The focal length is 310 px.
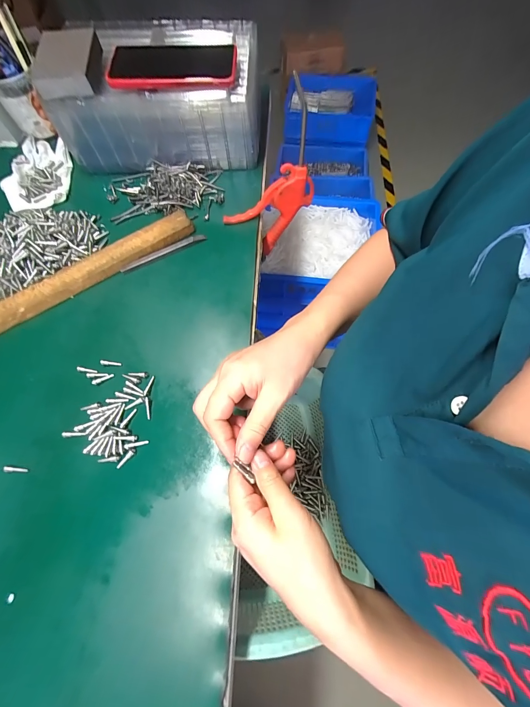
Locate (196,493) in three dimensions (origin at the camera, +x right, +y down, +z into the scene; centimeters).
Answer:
(-7.0, 14.1, 31.2)

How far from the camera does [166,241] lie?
1.371ft

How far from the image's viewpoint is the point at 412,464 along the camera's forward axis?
184 mm

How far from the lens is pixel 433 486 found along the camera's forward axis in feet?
0.572

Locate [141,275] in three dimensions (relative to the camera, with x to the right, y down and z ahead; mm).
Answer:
(-161, -101, 401)

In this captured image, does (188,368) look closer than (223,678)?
No

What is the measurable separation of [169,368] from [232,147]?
0.328 metres

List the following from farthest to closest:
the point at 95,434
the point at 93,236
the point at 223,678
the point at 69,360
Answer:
the point at 93,236 > the point at 69,360 > the point at 95,434 > the point at 223,678

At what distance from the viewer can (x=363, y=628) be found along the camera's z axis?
195 mm

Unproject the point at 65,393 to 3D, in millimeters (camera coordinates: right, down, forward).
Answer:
(-229, 46, 353)

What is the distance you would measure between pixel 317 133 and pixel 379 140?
44.7 centimetres

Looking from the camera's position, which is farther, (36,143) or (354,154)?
(354,154)

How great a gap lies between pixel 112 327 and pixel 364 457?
12.75 inches

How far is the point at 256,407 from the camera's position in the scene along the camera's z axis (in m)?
0.247

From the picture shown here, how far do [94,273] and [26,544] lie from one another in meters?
0.306

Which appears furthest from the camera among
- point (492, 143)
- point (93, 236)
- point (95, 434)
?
point (93, 236)

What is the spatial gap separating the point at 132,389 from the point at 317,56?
62.79 inches

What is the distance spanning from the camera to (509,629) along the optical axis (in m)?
0.143

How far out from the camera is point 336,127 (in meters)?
1.271

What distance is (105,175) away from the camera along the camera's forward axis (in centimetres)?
47.4

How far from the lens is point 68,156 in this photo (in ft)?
1.570

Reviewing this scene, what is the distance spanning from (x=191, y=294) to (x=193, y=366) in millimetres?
96
